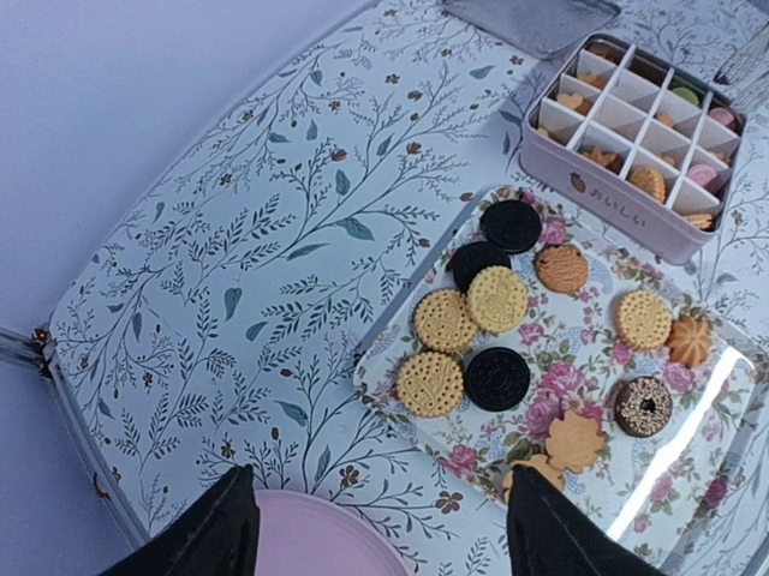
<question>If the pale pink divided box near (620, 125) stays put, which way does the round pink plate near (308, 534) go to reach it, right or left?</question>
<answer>Right</answer>
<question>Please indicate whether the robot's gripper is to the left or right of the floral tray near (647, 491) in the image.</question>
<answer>Left</answer>
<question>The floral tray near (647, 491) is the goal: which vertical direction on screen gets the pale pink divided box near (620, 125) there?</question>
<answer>Down</answer>
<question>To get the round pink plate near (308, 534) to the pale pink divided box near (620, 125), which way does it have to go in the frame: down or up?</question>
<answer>Up</answer>
